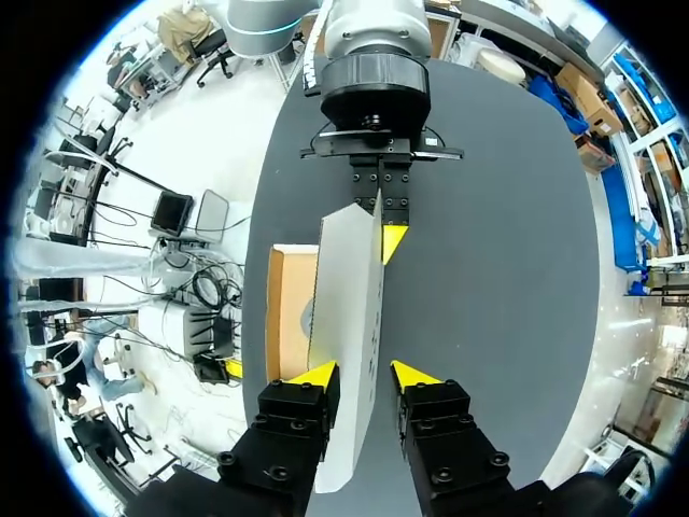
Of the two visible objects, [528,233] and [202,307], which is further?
[202,307]

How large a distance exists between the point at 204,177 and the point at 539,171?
5.479ft

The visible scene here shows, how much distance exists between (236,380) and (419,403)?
1.333 m

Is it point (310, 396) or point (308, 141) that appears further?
point (308, 141)

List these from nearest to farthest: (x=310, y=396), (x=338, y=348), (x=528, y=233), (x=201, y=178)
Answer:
(x=310, y=396), (x=338, y=348), (x=528, y=233), (x=201, y=178)

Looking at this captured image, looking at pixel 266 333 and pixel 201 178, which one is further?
pixel 201 178

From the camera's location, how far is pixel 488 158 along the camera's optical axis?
12.21 inches

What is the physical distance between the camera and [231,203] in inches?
39.46

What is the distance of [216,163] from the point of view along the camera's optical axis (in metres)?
1.128

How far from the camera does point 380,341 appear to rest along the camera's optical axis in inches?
11.79

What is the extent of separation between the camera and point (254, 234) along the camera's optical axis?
1.030 feet

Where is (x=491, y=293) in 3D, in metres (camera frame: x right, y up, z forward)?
(0.196, -0.027, 0.300)

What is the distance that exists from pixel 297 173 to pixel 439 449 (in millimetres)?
360

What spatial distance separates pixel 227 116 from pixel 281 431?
1.922 meters

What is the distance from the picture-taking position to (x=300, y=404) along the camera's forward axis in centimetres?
6.8

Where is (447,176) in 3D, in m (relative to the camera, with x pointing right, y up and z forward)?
(0.135, 0.154, 0.310)

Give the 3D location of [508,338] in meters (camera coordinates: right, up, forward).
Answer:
(0.235, -0.101, 0.295)

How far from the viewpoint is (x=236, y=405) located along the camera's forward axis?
3.465 ft

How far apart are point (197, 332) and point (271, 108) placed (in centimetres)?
144.7

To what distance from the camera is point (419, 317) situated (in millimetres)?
302

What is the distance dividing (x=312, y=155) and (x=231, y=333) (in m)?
1.052

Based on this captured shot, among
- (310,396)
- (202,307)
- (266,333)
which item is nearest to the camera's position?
(310,396)

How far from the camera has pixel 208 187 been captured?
1115 millimetres
